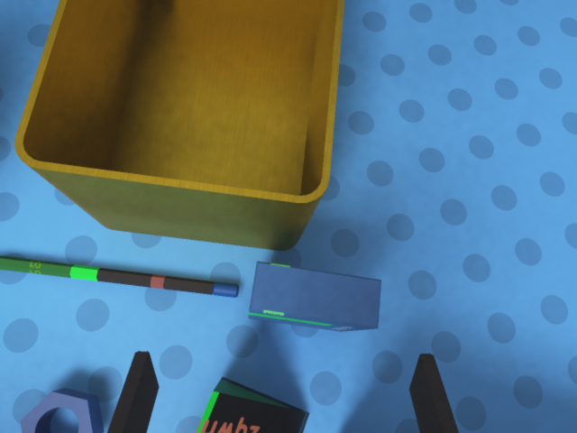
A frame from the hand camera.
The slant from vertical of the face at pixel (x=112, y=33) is 0 deg.
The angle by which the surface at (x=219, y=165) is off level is 0 deg.
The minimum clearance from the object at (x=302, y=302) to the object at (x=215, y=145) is 2.2 cm.
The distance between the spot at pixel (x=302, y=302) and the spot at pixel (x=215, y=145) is 13.6 cm.
